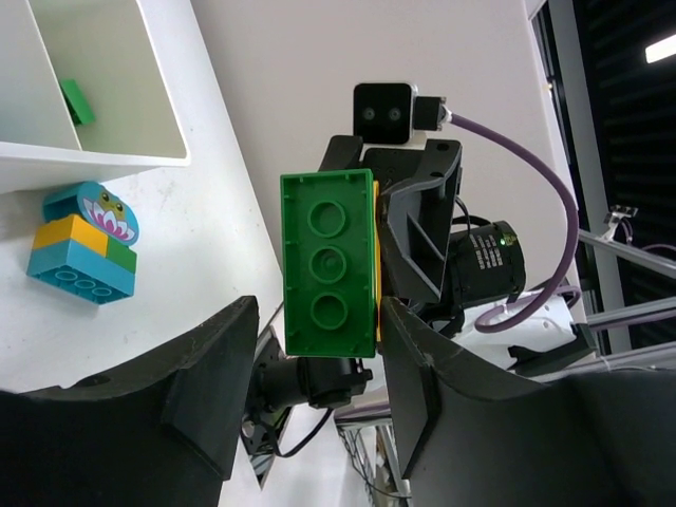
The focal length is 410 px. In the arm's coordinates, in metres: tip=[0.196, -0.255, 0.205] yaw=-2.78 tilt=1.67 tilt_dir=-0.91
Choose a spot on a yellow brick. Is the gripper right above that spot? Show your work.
Yellow brick: pixel (71, 227)
Spot straight below the gripper: (324, 304)
Offset right in the picture ≈ -0.026 m
Offset up in the picture ≈ 0.122 m
Picture right, in the arm's axes = (cos(yaw), sin(yaw)) = (cos(-2.78), sin(-2.78)) = (-0.935, -0.354)
Picture up, in the arm's axes = (-sin(yaw), cos(yaw)) = (0.354, -0.935)
Move = offset right × picture right + offset up × picture up = -0.026 × (-0.935, -0.354) + 0.122 × (0.354, -0.935) = (0.067, -0.105) m
Target = tip + move = (0.196, -0.255) + (0.067, -0.105) = (0.263, -0.360) m
Distance to move = √(0.067² + (-0.105)²) = 0.125 m
Lined up (within 0.02 m)? 0.125 ≥ 0.02, so no
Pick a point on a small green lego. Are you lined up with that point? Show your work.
Small green lego: pixel (80, 111)
Spot straight below the gripper: (324, 304)
Offset right in the picture ≈ -0.085 m
Offset up in the picture ≈ 0.198 m
Picture right, in the arm's axes = (cos(yaw), sin(yaw)) = (cos(-2.78), sin(-2.78)) = (-0.935, -0.354)
Picture up, in the arm's axes = (-sin(yaw), cos(yaw)) = (0.354, -0.935)
Move = offset right × picture right + offset up × picture up = -0.085 × (-0.935, -0.354) + 0.198 × (0.354, -0.935) = (0.150, -0.155) m
Target = tip + move = (0.196, -0.255) + (0.150, -0.155) = (0.346, -0.410) m
Distance to move = √(0.150² + (-0.155)²) = 0.216 m
Lined up (within 0.02 m)? 0.216 ≥ 0.02, so no
